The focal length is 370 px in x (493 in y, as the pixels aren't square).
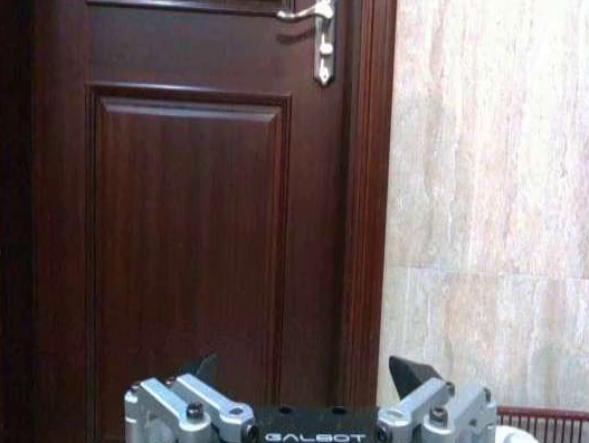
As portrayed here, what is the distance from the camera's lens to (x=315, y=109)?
2.666 feet

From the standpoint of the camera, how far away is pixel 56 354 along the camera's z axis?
808 mm

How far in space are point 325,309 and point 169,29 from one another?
0.58 meters

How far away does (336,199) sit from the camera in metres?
0.82

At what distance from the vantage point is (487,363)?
0.73 metres

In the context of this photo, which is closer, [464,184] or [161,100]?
[464,184]

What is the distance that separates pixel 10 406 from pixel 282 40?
2.702 ft

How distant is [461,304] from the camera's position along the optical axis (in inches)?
28.58

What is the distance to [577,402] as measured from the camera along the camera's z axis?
2.399 ft

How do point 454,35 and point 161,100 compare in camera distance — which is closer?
point 454,35

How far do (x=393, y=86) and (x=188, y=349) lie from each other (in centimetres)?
61.0

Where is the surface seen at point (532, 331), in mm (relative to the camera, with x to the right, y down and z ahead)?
(478, 165, 729)

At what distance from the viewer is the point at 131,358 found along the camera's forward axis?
0.82 metres

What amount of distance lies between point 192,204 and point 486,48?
0.64m

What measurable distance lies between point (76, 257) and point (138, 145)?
0.23 meters

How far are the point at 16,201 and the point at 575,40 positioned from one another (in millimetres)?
1144

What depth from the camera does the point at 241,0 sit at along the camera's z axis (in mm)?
804

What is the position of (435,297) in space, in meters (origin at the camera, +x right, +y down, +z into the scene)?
(0.281, 0.112, 0.725)

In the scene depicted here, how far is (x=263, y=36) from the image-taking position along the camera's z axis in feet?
2.65

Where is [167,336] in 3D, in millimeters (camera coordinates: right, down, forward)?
(-290, 196, 821)
